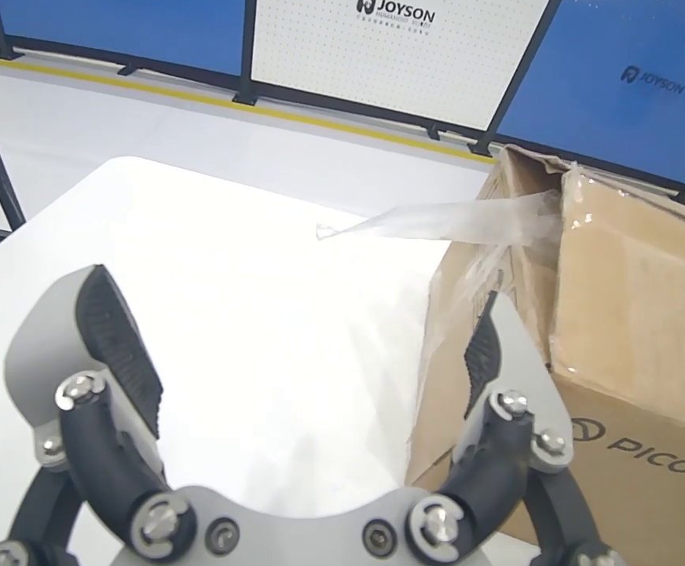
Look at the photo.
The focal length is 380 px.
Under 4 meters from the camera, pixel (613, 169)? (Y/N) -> Y
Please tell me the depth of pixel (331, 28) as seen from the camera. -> around 1.94 meters
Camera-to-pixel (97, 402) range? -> around 0.07 meters
